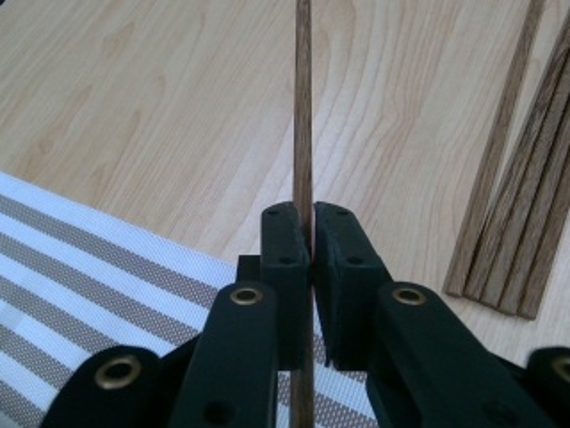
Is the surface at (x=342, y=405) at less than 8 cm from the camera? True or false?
false

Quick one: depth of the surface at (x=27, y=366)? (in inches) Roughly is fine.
8 in

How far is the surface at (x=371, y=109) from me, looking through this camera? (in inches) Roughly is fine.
9 in

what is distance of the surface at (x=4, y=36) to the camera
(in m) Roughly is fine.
0.34 m

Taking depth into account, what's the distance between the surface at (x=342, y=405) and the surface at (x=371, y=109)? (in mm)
157 mm

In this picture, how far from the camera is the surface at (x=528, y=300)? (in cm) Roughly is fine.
17 cm

